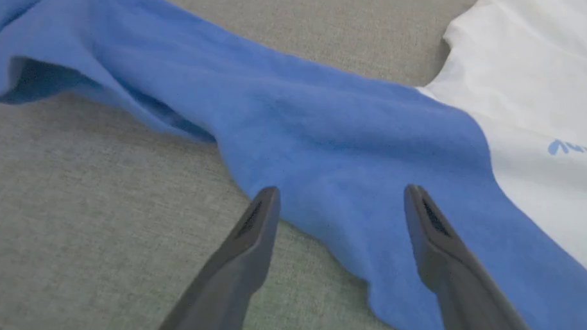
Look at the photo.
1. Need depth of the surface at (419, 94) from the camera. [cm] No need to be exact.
18 cm
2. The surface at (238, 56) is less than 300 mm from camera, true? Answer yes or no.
Yes
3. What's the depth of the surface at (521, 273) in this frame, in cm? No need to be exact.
13 cm
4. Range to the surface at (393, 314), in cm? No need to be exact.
12 cm
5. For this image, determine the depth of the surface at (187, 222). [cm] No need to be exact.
14 cm
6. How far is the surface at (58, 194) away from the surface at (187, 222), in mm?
58 mm
